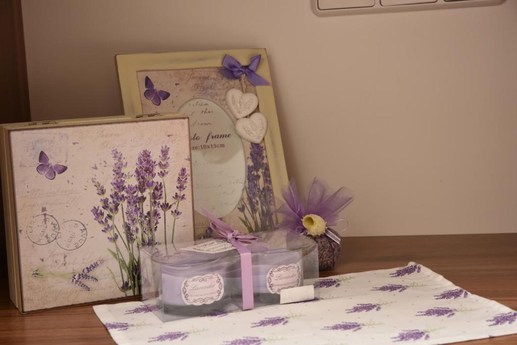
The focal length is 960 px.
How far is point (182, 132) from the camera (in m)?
0.92
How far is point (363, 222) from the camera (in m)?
1.12
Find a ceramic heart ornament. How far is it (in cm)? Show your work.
Position in the image: (241, 103)
Opposite edges: (226, 96), (255, 108)
Apparent size = sqrt((255 - 226)^2 + (108 - 96)^2) = 31 px
Real size: about 3.5 cm
Depth = focal length * real size / apparent size = 960 * 3.5 / 31 = 108.4 cm
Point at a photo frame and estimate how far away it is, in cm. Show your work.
Position in the image: (216, 140)
Opposite edges: (168, 53), (274, 224)
Apparent size = sqrt((274 - 168)^2 + (224 - 53)^2) = 201 px
Real size: about 21.6 cm
Depth = focal length * real size / apparent size = 960 * 21.6 / 201 = 103.2 cm
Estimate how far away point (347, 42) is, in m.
1.09
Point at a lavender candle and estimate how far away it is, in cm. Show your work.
Position in the image: (197, 283)
Opposite edges: (160, 297), (237, 262)
Apparent size = sqrt((237 - 160)^2 + (297 - 262)^2) = 85 px
Real size: about 7.4 cm
Depth = focal length * real size / apparent size = 960 * 7.4 / 85 = 83.6 cm
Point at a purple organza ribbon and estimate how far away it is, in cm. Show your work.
Position in the image: (242, 252)
Opposite edges: (202, 208), (253, 307)
Apparent size = sqrt((253 - 202)^2 + (307 - 208)^2) = 111 px
Real size: about 10.1 cm
Depth = focal length * real size / apparent size = 960 * 10.1 / 111 = 87.4 cm
